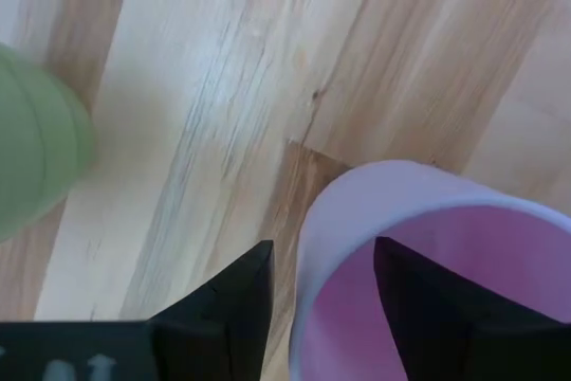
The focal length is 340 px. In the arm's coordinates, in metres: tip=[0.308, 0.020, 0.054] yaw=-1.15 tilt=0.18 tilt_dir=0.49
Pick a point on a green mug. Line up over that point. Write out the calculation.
Green mug: at (20, 131)
Spot straight below the gripper: (313, 212)
Offset right in the image ~ -0.095 m
Offset up in the image ~ 0.039 m
Image right, in the arm's axes = (cos(yaw), sin(yaw)) = (cos(-1.15), sin(-1.15)) = (0.408, -0.913)
Image up, in the arm's axes = (-sin(yaw), cos(yaw)) = (0.913, 0.408)
Move = offset right * image right + offset up * image up = -0.095 * (0.408, -0.913) + 0.039 * (0.913, 0.408) = (-0.003, 0.103) m
Goal = tip + move = (0.308, 0.020) + (-0.003, 0.103) = (0.305, 0.123) m
Distance to move = sqrt((-0.003)**2 + 0.103**2) = 0.103 m
Already lined up (within 0.02 m)? 0.103 >= 0.02, so no
